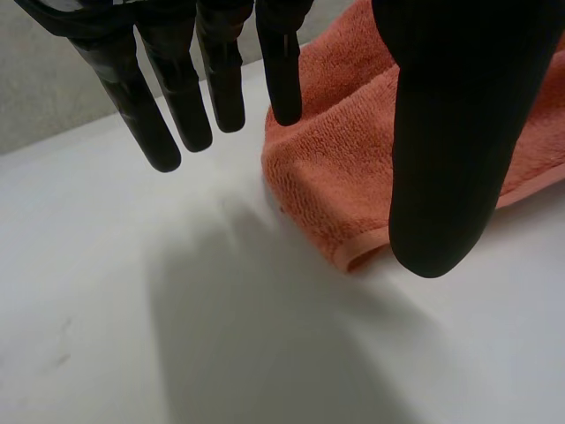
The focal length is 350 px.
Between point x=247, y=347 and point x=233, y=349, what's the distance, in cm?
0.7 centimetres.
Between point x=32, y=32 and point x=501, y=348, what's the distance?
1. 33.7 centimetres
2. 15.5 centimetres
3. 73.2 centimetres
3
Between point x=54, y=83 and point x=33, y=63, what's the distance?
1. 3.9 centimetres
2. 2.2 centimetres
1
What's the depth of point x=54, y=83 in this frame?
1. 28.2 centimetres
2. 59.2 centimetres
2
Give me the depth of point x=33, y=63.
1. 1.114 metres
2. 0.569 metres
2
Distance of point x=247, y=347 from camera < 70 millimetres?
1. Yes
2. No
2
